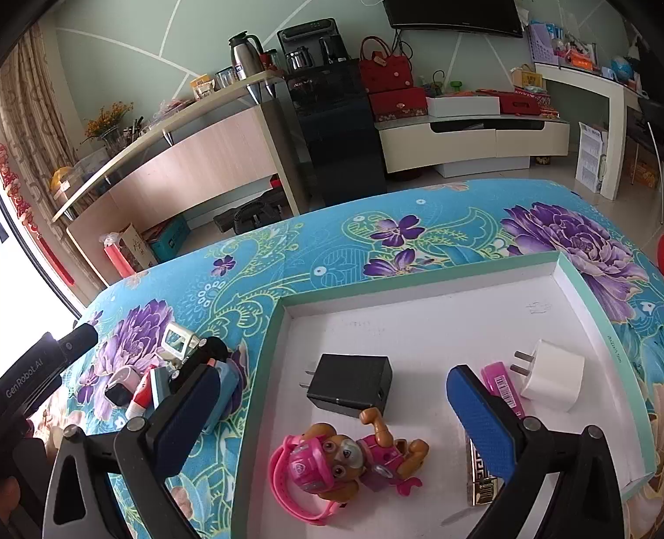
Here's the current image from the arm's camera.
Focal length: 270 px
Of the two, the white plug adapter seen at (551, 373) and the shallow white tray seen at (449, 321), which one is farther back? the shallow white tray
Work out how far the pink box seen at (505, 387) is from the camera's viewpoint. 5.7 inches
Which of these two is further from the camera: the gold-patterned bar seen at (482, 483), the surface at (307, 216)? the surface at (307, 216)
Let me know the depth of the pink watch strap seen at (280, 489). 5.2 inches
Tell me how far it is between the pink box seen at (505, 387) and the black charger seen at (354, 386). 4.3 inches
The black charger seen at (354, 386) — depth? 6.5 inches
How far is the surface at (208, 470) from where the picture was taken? 6.3 inches
